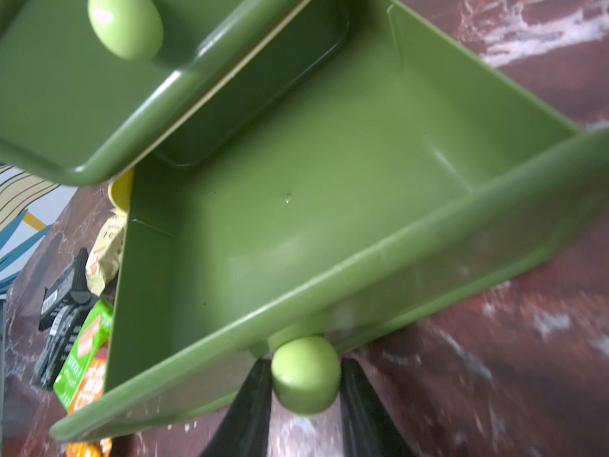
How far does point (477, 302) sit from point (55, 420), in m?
0.328 m

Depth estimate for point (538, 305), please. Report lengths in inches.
3.7 in

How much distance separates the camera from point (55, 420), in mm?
219 mm

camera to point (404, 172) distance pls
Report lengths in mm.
127 mm

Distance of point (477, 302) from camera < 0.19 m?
yes

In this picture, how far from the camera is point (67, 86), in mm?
113 mm

